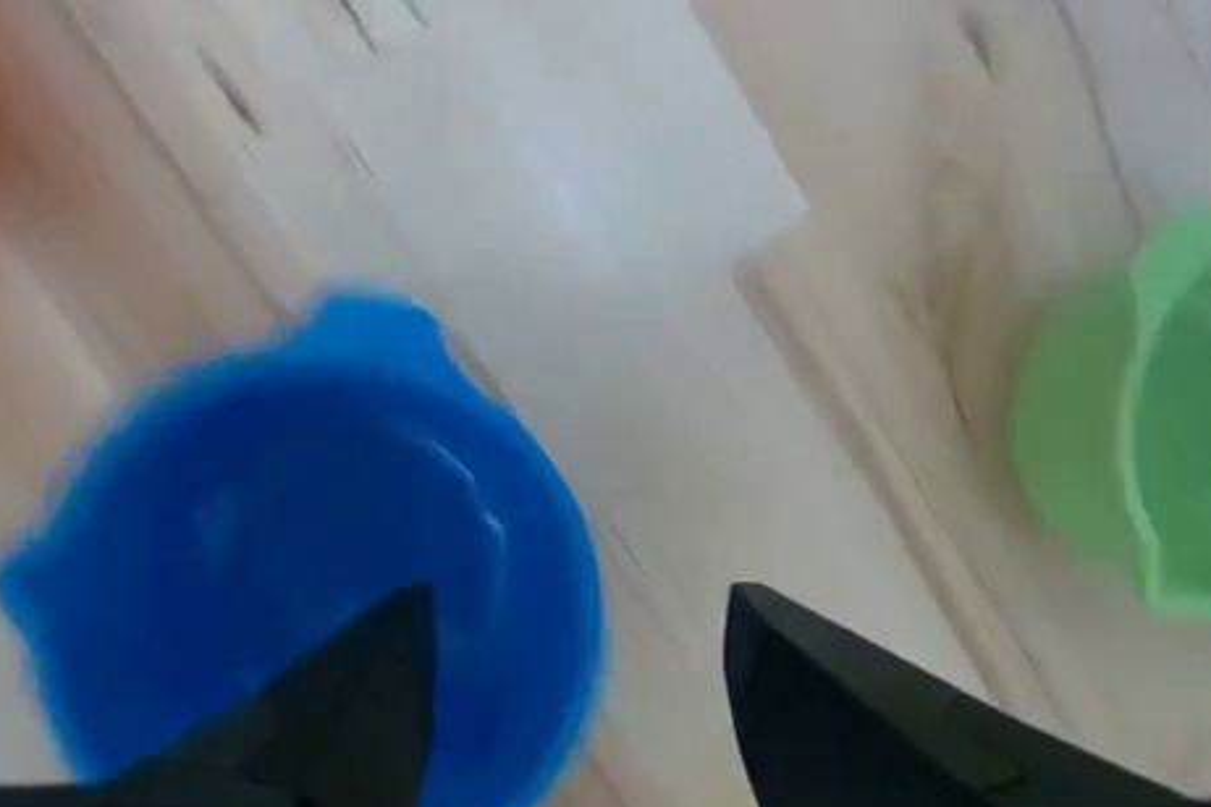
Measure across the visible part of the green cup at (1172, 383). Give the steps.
Actual size ≈ 6.3 cm
Endpoints: (1172, 221), (1172, 614)
Size in the image = 614 - 221 = 393 px
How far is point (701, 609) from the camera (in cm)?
17.2
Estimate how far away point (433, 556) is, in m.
0.164
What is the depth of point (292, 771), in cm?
6.1
